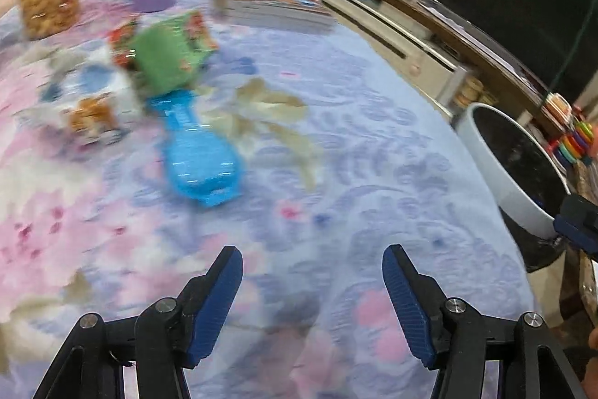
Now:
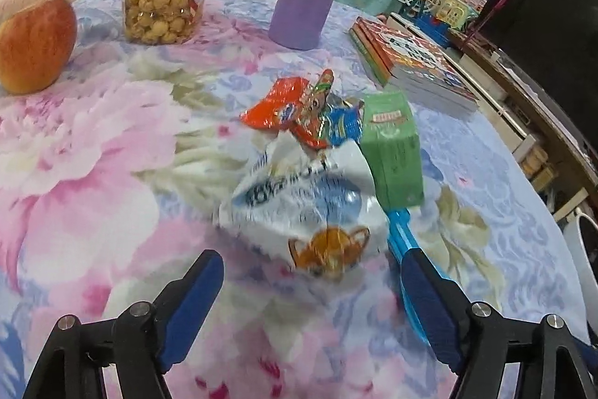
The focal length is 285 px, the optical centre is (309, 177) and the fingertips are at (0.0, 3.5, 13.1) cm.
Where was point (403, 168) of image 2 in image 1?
[156, 54]
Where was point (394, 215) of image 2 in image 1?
[174, 98]
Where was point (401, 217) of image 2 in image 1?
[181, 99]
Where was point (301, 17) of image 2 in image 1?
out of view
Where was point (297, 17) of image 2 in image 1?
out of view
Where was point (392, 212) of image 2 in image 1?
[173, 96]
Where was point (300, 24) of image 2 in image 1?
out of view
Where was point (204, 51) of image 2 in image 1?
[77, 32]
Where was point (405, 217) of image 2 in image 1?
[186, 99]
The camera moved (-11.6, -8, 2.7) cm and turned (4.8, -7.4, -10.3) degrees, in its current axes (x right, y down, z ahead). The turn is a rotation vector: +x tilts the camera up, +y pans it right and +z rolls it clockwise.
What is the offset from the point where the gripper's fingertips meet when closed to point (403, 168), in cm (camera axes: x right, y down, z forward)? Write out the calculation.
Match in image 1: (156, 54)
Lens distortion: too large to triangulate
Depth by eye ≈ 14.9 cm
Right of the camera ≈ 5.1 cm
Down from the camera ≈ -0.5 cm
From the fingertips = (right, down, depth) − fingertips = (5.1, -0.5, 14.9) − (0.0, 3.5, 13.1) = (5.1, -4.0, 1.8) cm
Would the fingertips close on that exact spot? no
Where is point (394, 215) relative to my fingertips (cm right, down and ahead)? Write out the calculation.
Match in image 1: (174, 98)
Lens distortion: too large to triangulate
Depth by eye ≈ 17.3 cm
Right of the camera ≈ 5.3 cm
Down from the camera ≈ 2.4 cm
From the fingertips = (right, down, depth) − fingertips = (5.3, 2.4, 17.3) − (0.0, 3.5, 13.1) = (5.3, -1.1, 4.2) cm
Would the fingertips close on that exact spot? no
